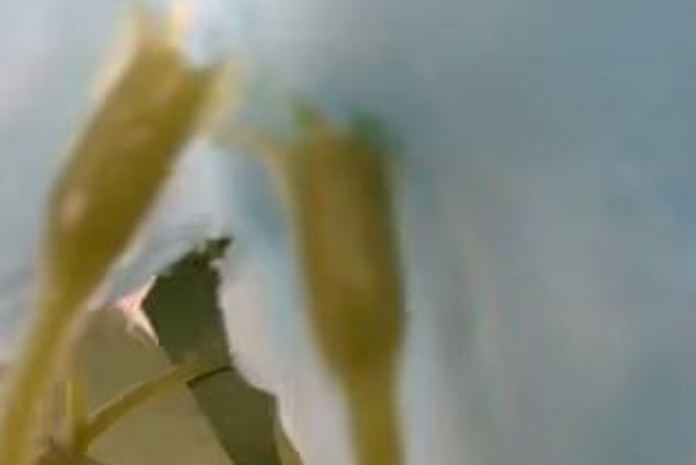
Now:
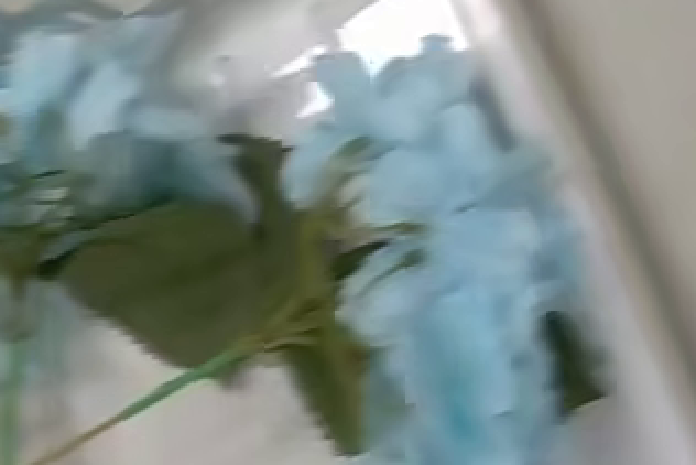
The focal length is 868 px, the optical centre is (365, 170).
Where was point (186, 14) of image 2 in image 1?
out of view
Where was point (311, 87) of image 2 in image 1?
out of view
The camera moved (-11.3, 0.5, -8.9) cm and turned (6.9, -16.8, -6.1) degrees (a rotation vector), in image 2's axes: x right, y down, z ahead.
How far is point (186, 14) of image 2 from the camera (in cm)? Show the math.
Same point in image 1: out of view, so can't triangulate
Depth by eye: about 36.0 cm
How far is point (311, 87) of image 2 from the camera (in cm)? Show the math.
Same point in image 1: out of view, so can't triangulate
Depth by eye: about 34.4 cm
